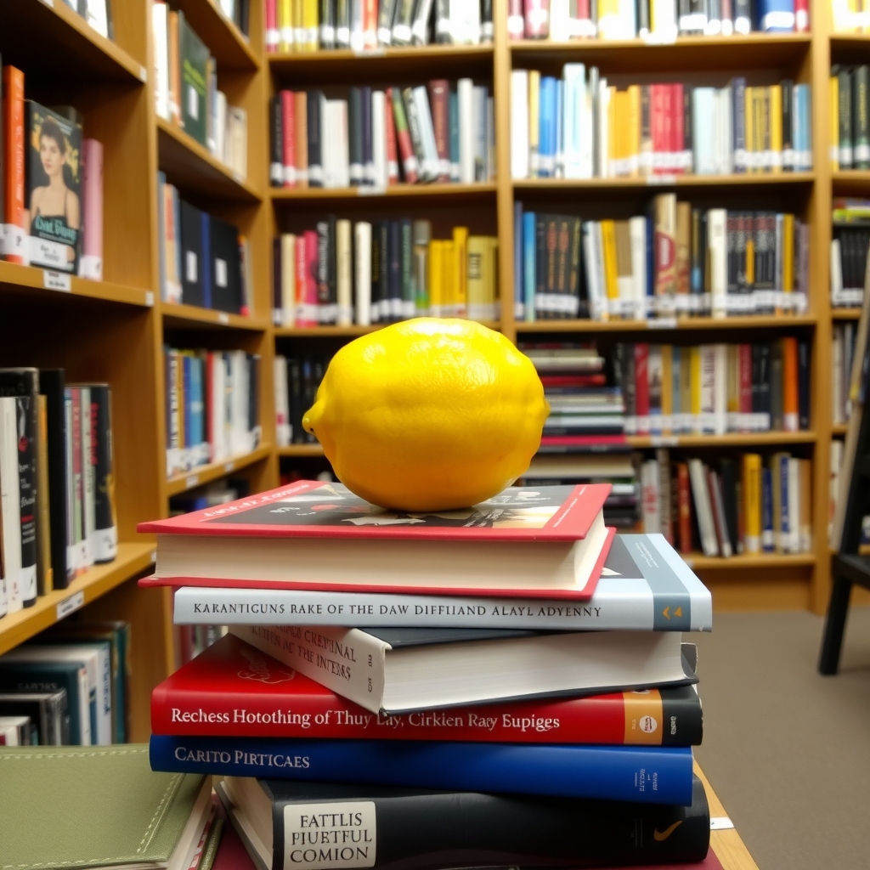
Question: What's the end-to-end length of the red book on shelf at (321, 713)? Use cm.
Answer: 23.7 centimetres.

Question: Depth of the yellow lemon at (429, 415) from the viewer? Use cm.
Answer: 54.8 centimetres.

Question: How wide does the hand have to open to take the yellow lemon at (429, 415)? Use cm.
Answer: 8.8 centimetres.

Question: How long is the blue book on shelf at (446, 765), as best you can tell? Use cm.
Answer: 23.2 centimetres.

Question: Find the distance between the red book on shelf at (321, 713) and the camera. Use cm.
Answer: 52.7 centimetres.

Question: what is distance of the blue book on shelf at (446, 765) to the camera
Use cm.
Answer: 52.5 centimetres.

